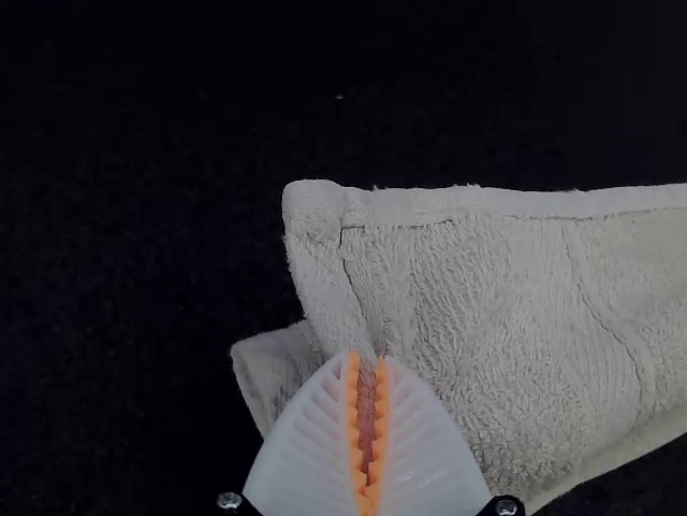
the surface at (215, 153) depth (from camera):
0.213 m
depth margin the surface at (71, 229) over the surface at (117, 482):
0.028 m
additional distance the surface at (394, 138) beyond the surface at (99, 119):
0.036 m
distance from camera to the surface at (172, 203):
0.200 m
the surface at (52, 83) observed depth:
0.204 m
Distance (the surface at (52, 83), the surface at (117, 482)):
0.164 m
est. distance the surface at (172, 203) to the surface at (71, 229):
0.040 m
